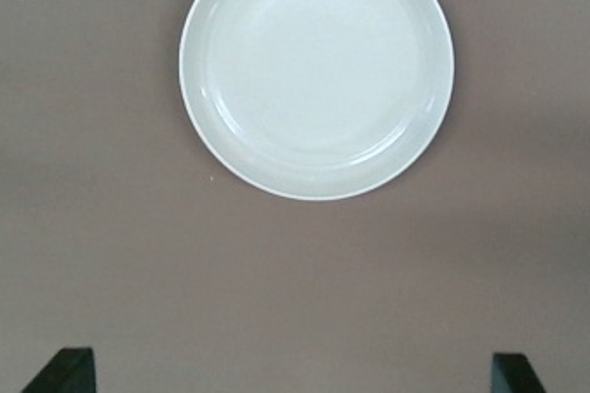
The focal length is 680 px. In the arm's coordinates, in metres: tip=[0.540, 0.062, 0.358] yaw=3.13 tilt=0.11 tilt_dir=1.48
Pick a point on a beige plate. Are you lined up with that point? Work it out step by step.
Beige plate: at (317, 66)
Spot straight below the gripper: (328, 94)
Gap right in the image: about -0.008 m
Gap up in the image: about 0.021 m
Image right, in the arm's axes = (cos(yaw), sin(yaw)) = (cos(3.13), sin(3.13)) = (-1.000, 0.012)
Image up, in the arm's axes = (-sin(yaw), cos(yaw)) = (-0.012, -1.000)
Move = gap right * image right + gap up * image up = -0.008 * (-1.000, 0.012) + 0.021 * (-0.012, -1.000) = (0.008, -0.021) m
New position = tip + move = (0.540, 0.062) + (0.008, -0.021) = (0.548, 0.041) m
Length of the move = sqrt(0.008^2 + (-0.021)^2) = 0.022 m
Lined up (within 0.02 m)? 0.022 >= 0.02, so no
